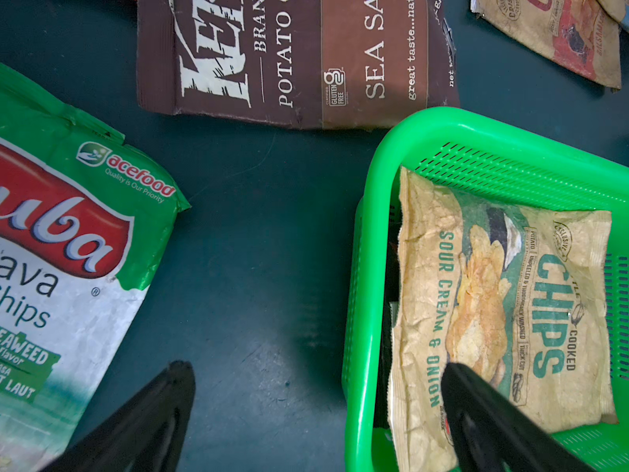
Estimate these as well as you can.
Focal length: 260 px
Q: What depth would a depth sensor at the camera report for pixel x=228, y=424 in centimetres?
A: As far as I can tell, pixel x=228, y=424 is 21.8 cm from the camera.
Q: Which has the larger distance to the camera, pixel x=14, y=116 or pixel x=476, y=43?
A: Comparing how far pixel x=14, y=116 and pixel x=476, y=43 are from the camera, the farther is pixel x=476, y=43.
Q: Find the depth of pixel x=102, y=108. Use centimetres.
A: The range from the camera to pixel x=102, y=108 is 19.7 cm.
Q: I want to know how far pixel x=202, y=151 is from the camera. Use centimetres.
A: The estimated depth of pixel x=202, y=151 from the camera is 21.7 cm.
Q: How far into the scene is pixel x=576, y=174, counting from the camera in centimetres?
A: The distance from the camera to pixel x=576, y=174 is 22.1 cm.
